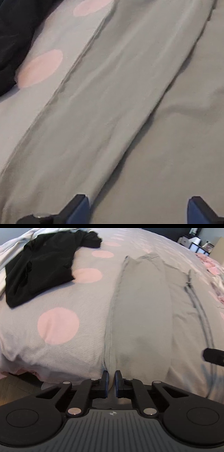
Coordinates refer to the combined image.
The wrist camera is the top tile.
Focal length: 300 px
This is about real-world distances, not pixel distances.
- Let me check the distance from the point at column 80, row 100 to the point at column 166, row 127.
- Just about 105 mm.
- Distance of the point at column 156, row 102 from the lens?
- 267 mm.
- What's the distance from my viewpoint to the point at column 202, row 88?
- The camera is 263 mm from the point at column 202, row 88.
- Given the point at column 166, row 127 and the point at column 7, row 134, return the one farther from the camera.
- It would be the point at column 7, row 134.
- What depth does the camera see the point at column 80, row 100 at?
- Approximately 314 mm.
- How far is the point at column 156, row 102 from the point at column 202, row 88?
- 44 mm
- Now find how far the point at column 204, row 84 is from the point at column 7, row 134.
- Just about 220 mm.
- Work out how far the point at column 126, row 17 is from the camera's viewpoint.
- 404 mm from the camera.
